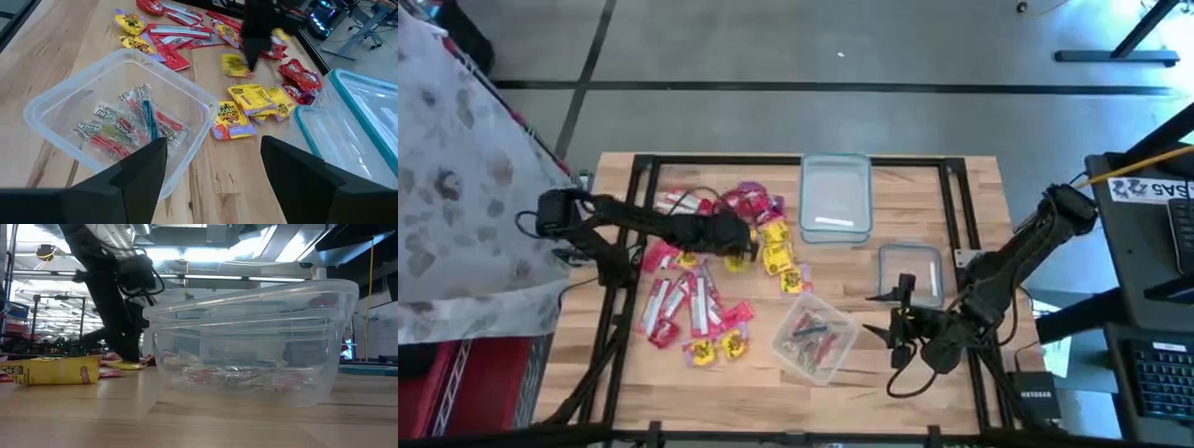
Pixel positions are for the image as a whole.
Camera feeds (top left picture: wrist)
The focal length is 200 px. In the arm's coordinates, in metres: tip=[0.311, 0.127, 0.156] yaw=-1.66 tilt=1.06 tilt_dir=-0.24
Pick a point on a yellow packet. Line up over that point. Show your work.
Yellow packet: pixel (233, 65)
Going straight down, the gripper lands at: (169, 216)
Gap right in the image ~ 0.122 m
Gap up in the image ~ 0.329 m
Image right, in the arm's axes = (cos(yaw), sin(yaw)) = (cos(-1.66), sin(-1.66)) = (-0.089, -0.996)
Image up, in the arm's axes = (-sin(yaw), cos(yaw)) = (0.996, -0.089)
Move = gap right * image right + gap up * image up = 0.122 * (-0.089, -0.996) + 0.329 * (0.996, -0.089) = (0.317, -0.151) m
Goal = tip + move = (0.311, 0.127) + (0.317, -0.151) = (0.628, -0.024) m
Length of the move = sqrt(0.317**2 + (-0.151)**2) = 0.351 m
Lined up before moving (within 0.02 m)? 0.351 >= 0.02, so no
